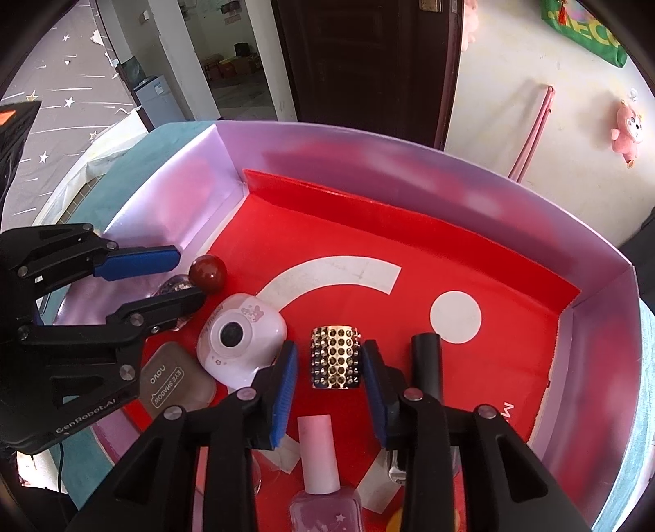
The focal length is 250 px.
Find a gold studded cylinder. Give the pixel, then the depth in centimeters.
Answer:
(336, 357), 10.4 centimeters

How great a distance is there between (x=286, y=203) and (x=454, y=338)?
0.143 m

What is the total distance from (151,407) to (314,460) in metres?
0.095

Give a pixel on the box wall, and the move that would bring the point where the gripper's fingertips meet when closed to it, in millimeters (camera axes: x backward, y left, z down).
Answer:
(409, 176), offset (10, -42, -93)

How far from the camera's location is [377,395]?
7.6 cm

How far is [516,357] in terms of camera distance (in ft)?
0.363

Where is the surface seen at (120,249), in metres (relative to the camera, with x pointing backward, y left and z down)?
(-0.114, 0.127, -0.021)

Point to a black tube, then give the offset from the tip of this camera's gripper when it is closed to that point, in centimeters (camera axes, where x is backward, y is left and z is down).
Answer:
(427, 364), offset (2.1, -4.6, 0.2)

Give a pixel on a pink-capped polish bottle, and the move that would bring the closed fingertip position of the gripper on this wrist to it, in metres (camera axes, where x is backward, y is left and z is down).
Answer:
(321, 475), offset (0.039, 0.004, 0.051)

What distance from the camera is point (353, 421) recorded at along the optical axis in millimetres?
114

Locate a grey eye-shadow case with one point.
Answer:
(174, 383)

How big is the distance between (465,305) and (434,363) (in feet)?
0.145

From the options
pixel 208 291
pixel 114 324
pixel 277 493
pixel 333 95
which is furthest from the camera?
pixel 333 95

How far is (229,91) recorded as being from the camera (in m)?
2.415

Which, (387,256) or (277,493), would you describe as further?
(387,256)

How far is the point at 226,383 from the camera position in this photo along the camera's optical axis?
0.371 feet

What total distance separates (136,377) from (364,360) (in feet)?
0.313

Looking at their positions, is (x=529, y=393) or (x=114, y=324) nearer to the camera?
(x=114, y=324)

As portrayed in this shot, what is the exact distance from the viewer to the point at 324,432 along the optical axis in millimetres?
101

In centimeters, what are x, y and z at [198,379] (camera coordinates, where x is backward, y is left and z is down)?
(-11.4, 6.9, 5.1)

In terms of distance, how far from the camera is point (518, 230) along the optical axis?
0.340 feet

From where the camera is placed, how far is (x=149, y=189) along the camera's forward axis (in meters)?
0.130
